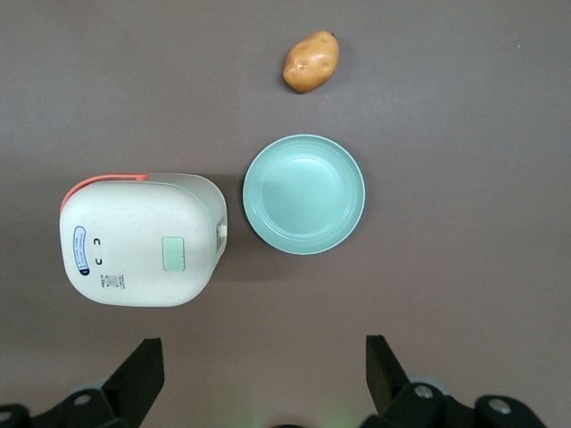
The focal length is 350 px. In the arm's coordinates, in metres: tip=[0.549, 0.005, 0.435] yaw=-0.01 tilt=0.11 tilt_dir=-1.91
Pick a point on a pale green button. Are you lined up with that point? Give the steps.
Pale green button: at (171, 254)
Spot straight below the gripper: (293, 187)
Error right in the image: about -0.143 m
Error up in the image: about -0.052 m
Image right, in the arm's axes = (cos(yaw), sin(yaw)) = (cos(-0.01), sin(-0.01)) = (1.000, -0.010)
Image up, in the arm's axes = (-sin(yaw), cos(yaw)) = (0.010, 1.000)
Move = error right * image right + error up * image up = -0.143 * (1.000, -0.010) + (-0.052) * (0.010, 1.000) = (-0.144, -0.051) m
Goal = tip + move = (0.549, 0.005) + (-0.144, -0.051) = (0.405, -0.046) m
Length of the move = sqrt((-0.144)^2 + (-0.051)^2) = 0.153 m
Lined up (within 0.02 m)? 0.153 >= 0.02, so no
